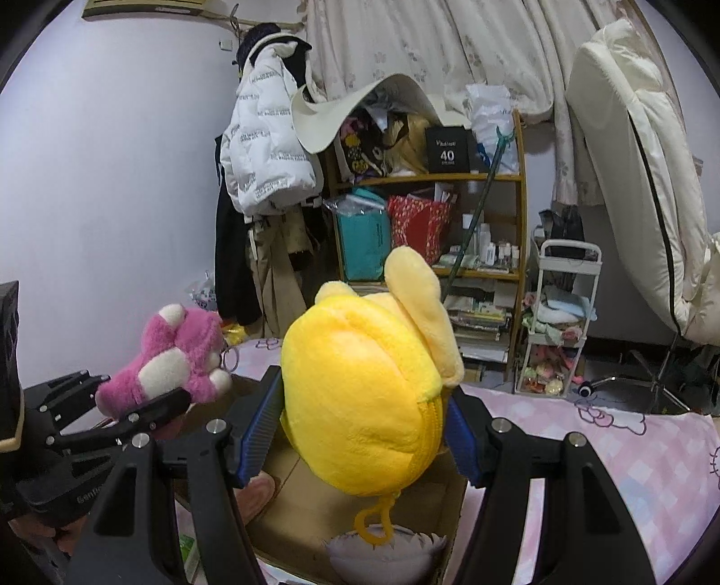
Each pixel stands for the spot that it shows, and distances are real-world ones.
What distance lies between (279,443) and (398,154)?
3.059 feet

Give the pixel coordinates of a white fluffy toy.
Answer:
[383, 553]

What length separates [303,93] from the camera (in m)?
0.916

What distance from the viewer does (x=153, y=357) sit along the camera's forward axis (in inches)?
5.60

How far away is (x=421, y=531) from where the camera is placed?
0.188 meters

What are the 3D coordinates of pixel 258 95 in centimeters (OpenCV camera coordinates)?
(-35.1, -71.8, 73.7)

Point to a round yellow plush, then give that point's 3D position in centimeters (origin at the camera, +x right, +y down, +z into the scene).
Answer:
[360,400], at (0.1, 3.0, 7.8)

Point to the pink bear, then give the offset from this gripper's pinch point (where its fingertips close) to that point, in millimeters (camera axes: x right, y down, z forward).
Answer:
(176,360), offset (-122, 4, 24)

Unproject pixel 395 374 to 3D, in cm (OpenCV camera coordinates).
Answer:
(1.1, 2.2, 7.8)

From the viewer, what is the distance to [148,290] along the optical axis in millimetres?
935

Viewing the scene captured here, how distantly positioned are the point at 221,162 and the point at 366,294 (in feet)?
2.394

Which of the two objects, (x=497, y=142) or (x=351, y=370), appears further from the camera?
(x=497, y=142)

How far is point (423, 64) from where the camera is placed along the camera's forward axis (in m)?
0.891

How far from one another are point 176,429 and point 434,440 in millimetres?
178

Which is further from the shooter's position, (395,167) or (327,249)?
(327,249)

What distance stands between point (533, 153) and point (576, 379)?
908 millimetres

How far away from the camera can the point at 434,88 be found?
3.049 feet

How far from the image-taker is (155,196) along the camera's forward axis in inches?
35.23

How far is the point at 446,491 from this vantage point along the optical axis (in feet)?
0.737

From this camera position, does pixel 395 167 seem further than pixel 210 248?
No
